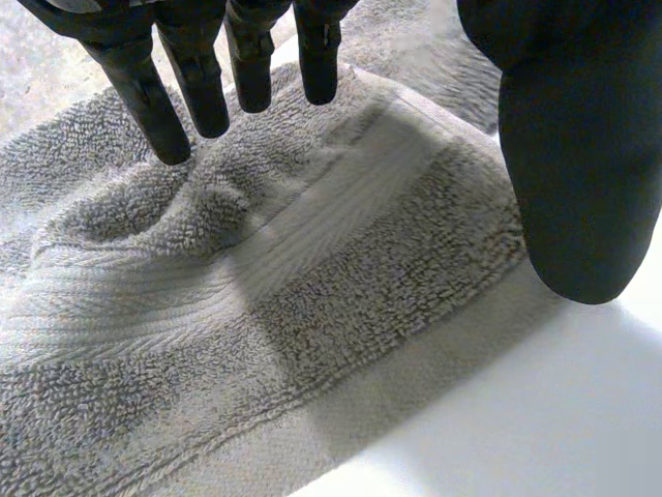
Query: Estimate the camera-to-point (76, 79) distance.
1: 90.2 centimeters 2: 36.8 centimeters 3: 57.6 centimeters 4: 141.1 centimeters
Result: 3
